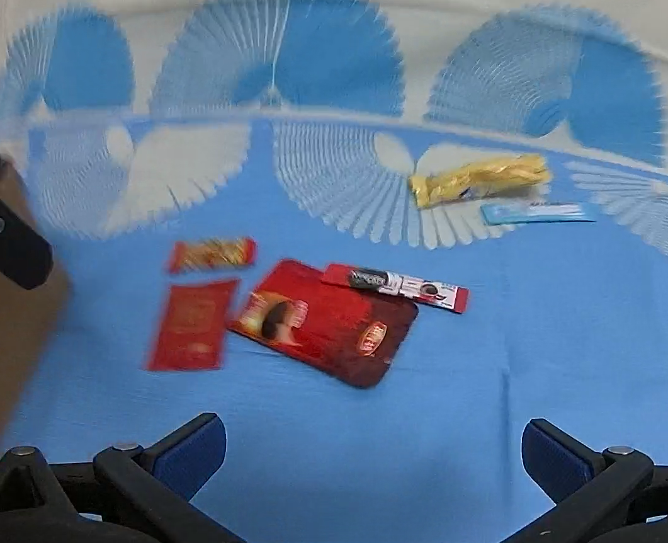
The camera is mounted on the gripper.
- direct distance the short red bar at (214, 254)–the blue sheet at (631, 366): 319 mm
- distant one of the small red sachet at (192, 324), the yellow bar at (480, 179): the yellow bar
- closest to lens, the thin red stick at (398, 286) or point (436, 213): the thin red stick at (398, 286)
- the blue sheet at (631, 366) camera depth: 264 mm
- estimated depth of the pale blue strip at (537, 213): 381 mm
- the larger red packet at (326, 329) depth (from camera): 305 mm
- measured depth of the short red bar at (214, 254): 367 mm
